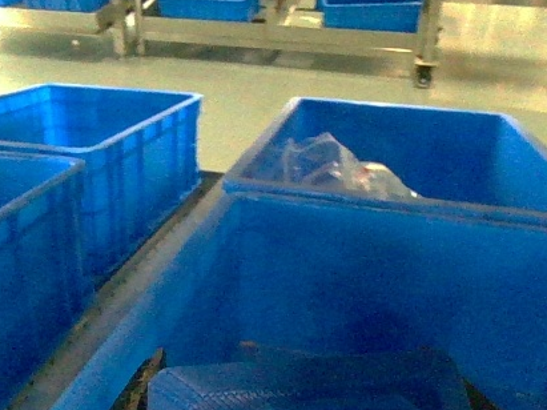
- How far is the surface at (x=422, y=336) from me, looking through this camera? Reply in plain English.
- The camera sees the surface at (x=422, y=336) at a depth of 48.5cm.
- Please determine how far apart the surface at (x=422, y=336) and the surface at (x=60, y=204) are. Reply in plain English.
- The vector from the surface at (x=422, y=336) to the surface at (x=60, y=204) has a length of 35.7cm.
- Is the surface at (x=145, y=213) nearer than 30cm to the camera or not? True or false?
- False.
